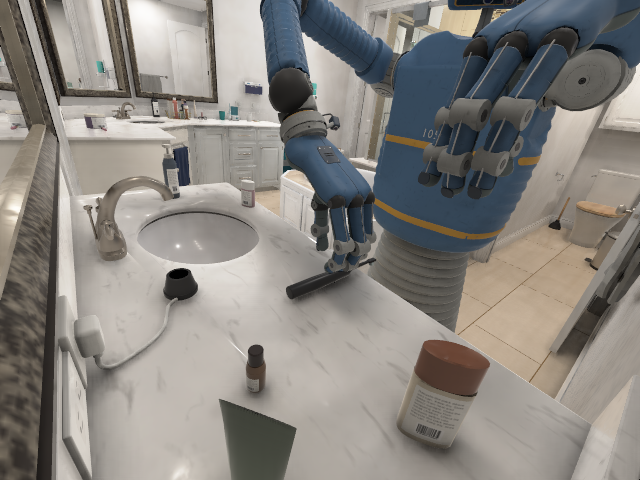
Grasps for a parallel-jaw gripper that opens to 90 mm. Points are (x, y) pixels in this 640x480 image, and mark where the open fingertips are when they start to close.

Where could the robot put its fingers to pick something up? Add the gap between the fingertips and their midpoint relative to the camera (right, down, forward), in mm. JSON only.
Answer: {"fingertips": [[237, 370], [273, 367]], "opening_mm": 46, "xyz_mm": [-82, 166, 367]}

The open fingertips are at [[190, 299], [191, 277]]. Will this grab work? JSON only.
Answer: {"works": true}

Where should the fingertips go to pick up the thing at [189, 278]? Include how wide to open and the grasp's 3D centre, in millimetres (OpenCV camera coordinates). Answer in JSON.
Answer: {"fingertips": [[162, 284], [196, 296]], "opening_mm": 80, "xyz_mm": [-264, 95, 536]}

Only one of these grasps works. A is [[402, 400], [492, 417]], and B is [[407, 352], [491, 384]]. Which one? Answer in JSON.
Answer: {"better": "B", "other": "misses"}

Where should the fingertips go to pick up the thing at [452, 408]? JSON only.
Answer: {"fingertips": [[407, 361], [489, 388]]}

